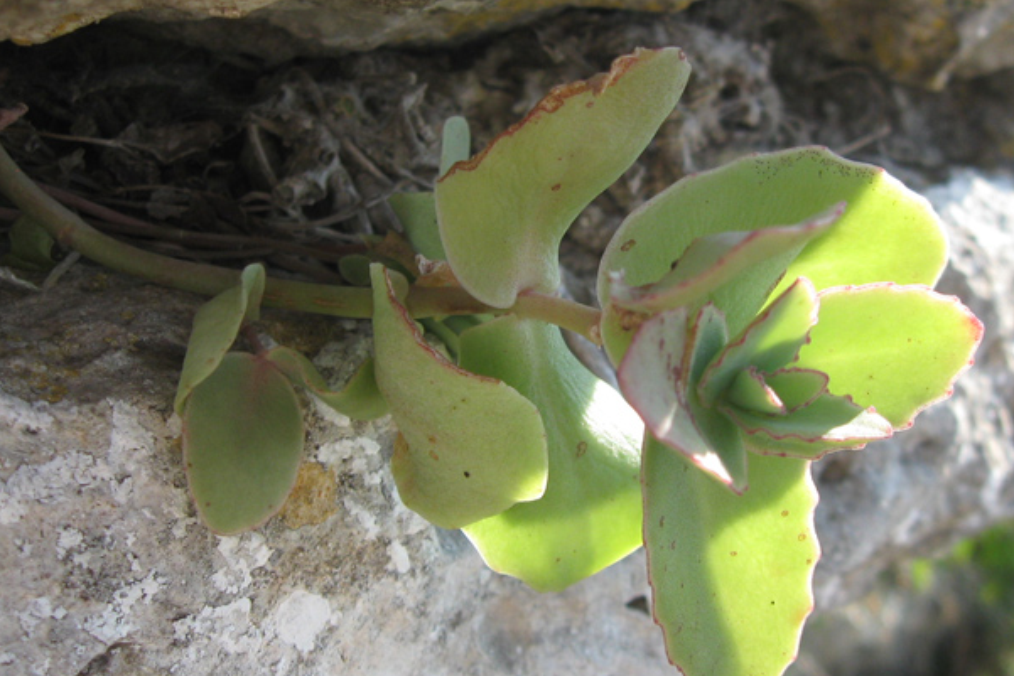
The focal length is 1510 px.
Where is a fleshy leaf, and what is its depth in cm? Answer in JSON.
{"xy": [770, 203], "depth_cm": 21.5}
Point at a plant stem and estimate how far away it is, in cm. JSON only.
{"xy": [213, 273], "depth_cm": 22.4}
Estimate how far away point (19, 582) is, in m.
0.20
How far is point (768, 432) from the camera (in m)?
0.20
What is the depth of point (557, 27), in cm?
27.7
